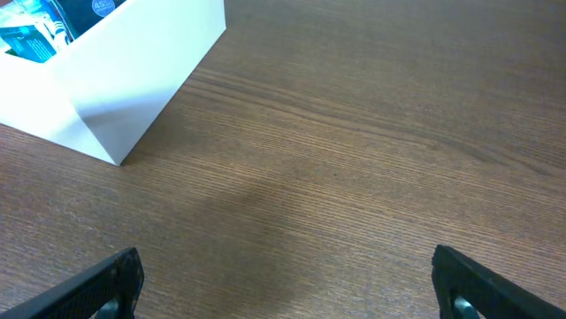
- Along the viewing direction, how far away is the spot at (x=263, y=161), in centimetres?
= 22.8
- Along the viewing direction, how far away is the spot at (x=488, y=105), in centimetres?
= 28.3
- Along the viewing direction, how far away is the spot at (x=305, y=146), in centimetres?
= 23.9
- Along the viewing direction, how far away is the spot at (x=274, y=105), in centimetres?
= 26.1
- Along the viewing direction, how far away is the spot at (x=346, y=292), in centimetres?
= 18.0
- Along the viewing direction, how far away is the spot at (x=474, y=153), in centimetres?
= 24.9
